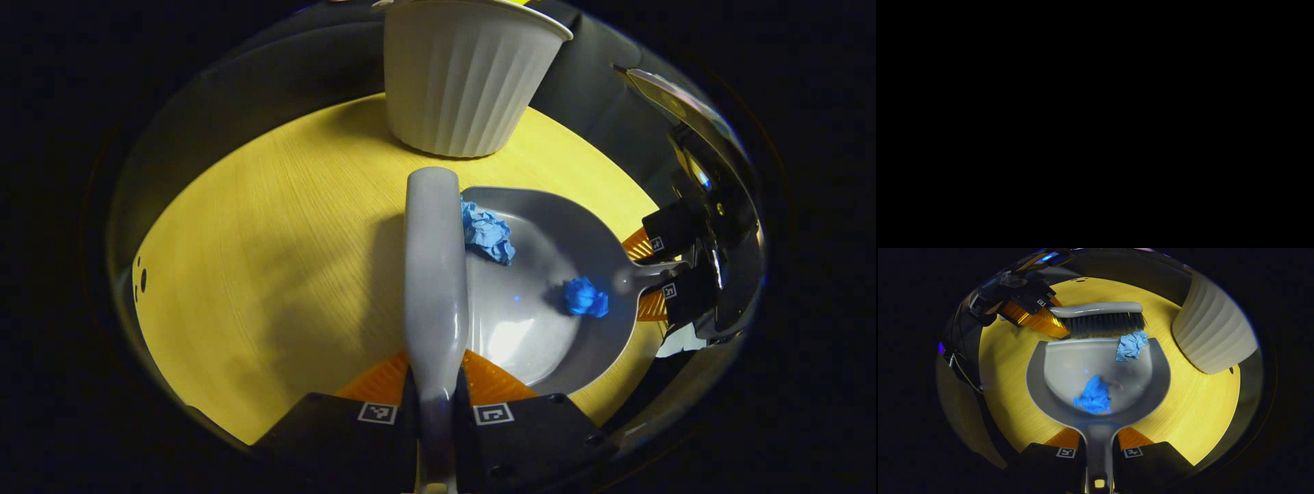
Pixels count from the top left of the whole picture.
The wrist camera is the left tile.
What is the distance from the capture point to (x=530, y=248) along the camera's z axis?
0.191 metres

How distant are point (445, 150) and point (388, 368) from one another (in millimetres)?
255

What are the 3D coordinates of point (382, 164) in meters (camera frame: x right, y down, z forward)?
(-0.067, -0.118, 0.240)

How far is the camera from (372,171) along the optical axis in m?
0.233

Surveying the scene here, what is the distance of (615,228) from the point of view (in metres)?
0.234

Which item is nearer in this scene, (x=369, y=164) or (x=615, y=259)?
(x=615, y=259)

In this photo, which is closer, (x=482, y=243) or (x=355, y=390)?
(x=355, y=390)

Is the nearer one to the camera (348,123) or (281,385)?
(281,385)

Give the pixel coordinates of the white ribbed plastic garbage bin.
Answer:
[465,76]

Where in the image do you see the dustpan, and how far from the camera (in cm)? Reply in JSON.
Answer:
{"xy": [541, 329], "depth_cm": 16.2}

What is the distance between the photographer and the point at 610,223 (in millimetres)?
236

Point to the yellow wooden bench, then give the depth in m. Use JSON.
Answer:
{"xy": [260, 267], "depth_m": 0.165}

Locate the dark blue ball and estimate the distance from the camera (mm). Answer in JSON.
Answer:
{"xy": [585, 297], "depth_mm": 157}

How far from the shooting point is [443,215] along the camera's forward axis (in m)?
0.126

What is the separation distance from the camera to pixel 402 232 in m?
0.199

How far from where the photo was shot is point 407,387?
8.9cm

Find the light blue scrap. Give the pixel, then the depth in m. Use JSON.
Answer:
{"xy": [487, 234], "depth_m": 0.175}

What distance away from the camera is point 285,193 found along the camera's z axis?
0.684 ft

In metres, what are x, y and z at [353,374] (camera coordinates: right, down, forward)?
(-0.064, 0.108, 0.136)

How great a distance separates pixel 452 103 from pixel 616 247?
22.6 centimetres

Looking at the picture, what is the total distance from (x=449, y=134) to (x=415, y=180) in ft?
0.434

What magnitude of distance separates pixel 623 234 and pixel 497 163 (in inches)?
8.68
